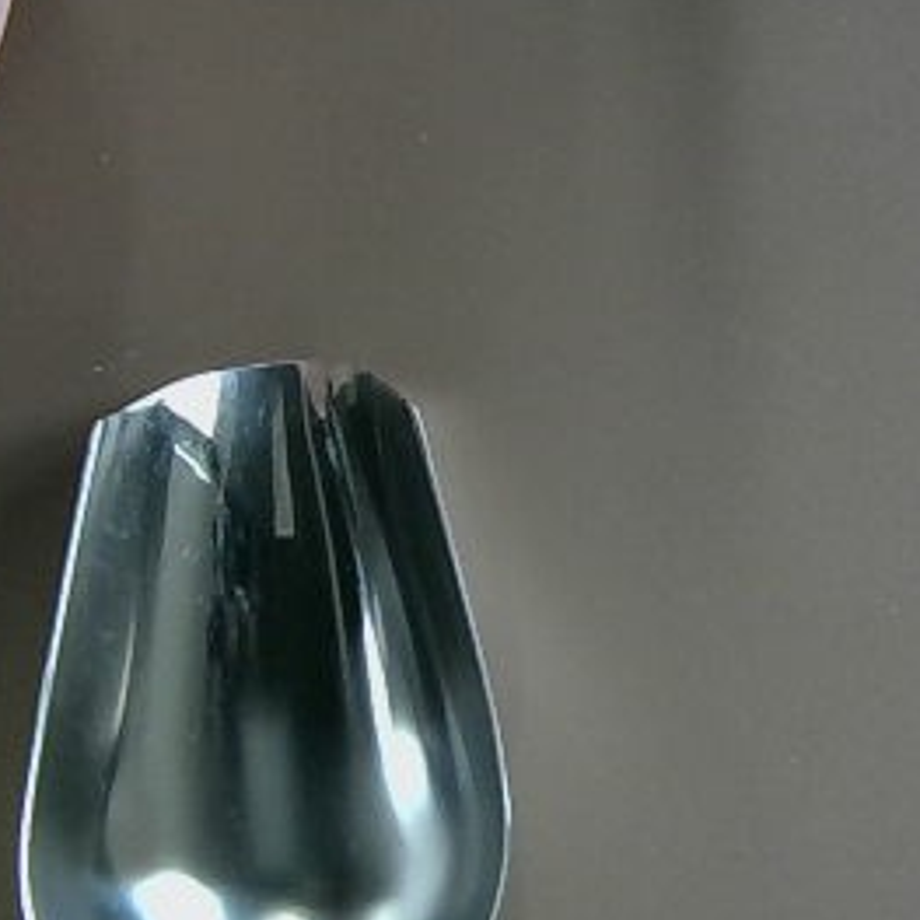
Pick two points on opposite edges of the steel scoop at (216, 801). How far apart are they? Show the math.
True span ≈ 9.5 cm
Opposite edges: (26, 801), (505, 801)
Span in the image = 505 - 26 = 479 px
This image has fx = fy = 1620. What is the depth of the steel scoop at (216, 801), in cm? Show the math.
Distance = focal length × true span / span in the image = 1620 × 9.5 / 479 = 32.1 cm
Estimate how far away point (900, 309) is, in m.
0.355
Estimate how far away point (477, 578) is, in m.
0.356
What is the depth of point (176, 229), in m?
0.359
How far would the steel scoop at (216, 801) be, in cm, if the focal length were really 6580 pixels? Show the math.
Distance = focal length × true span / span in the image = 6580 × 9.5 / 479 = 130.5 cm
